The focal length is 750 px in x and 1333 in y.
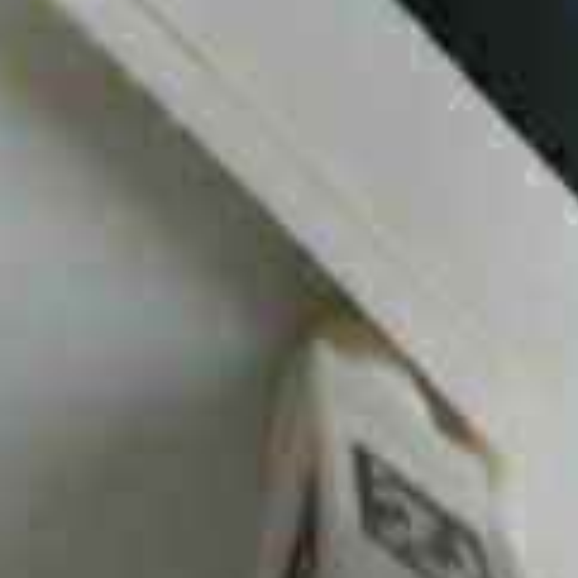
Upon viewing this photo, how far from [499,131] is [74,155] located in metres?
0.078

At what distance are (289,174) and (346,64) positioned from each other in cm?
1.3

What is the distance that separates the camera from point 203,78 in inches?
4.73

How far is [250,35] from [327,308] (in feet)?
0.134

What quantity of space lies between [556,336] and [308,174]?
0.147 feet

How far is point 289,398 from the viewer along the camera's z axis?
0.144 m

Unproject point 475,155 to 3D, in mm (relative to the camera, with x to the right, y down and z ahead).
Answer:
(30, -12, 122)

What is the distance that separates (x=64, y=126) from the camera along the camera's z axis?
0.478 feet

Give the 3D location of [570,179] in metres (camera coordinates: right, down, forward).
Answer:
(0.058, -0.013, 0.152)

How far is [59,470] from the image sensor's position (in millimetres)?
152

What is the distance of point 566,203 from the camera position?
0.404ft

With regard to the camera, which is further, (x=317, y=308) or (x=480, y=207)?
(x=317, y=308)

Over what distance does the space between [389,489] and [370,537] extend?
1.4 centimetres

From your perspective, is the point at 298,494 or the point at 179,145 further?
the point at 179,145

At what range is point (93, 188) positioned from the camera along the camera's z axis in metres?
0.147

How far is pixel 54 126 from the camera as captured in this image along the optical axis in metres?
0.146

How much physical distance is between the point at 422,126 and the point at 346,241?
1.6cm

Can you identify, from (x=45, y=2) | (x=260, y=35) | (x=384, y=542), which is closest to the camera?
(x=384, y=542)

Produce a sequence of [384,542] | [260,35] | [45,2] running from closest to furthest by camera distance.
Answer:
[384,542] → [260,35] → [45,2]

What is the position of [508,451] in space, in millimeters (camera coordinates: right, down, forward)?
(38, 16, 127)

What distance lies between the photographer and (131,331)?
15.0 centimetres

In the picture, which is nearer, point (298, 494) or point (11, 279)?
point (298, 494)

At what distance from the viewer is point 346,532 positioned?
0.082 meters
